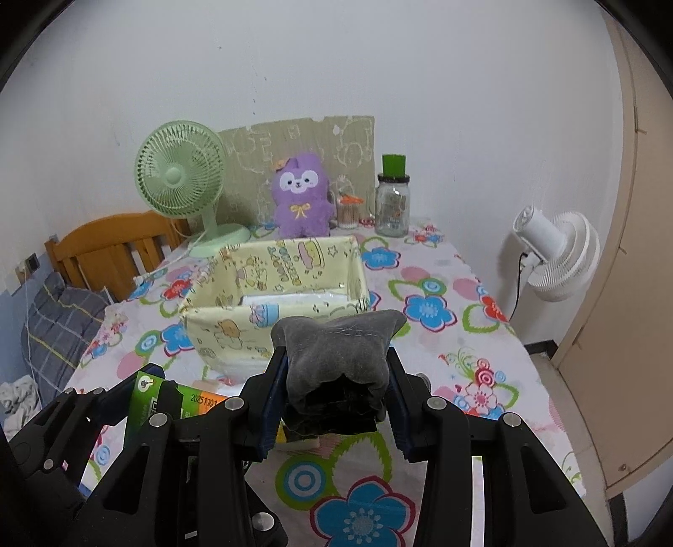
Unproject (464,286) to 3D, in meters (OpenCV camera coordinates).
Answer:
(0.222, -0.003, 0.404)

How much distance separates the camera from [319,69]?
1.525ft

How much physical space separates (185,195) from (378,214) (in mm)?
416

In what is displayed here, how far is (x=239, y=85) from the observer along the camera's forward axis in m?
0.48

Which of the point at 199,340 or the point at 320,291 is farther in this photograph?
the point at 320,291

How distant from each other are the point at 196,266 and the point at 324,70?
0.56m

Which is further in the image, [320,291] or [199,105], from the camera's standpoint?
[199,105]

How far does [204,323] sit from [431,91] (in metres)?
0.70

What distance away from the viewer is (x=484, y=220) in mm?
678

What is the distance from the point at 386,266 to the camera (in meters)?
0.47

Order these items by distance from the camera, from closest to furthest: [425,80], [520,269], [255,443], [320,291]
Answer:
[255,443]
[320,291]
[425,80]
[520,269]

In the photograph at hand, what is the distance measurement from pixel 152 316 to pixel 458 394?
19.04 inches

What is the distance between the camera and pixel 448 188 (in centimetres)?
63.4

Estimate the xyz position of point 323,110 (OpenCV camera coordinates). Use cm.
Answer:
(-2.7, -43.9, 53.0)

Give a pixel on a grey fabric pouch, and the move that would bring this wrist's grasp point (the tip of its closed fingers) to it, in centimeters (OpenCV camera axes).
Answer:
(336, 349), offset (0.0, -1.5, -3.8)

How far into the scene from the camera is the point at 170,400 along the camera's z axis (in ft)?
0.33

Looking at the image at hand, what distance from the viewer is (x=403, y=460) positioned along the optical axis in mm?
190

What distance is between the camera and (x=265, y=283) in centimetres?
37.8
